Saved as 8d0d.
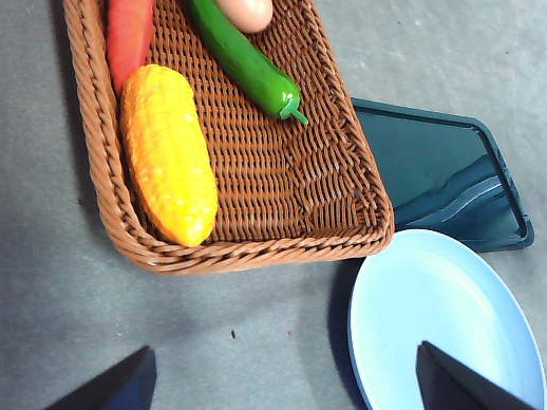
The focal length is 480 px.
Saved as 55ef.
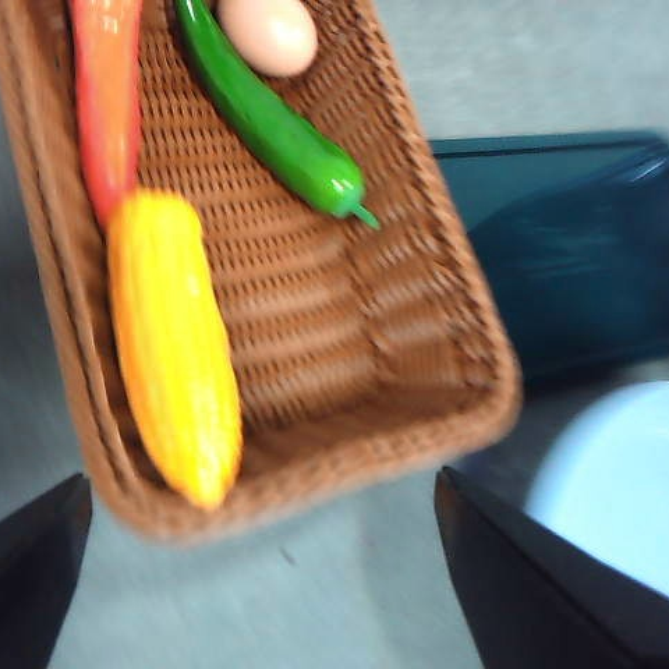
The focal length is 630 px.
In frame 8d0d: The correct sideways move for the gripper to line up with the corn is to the left.
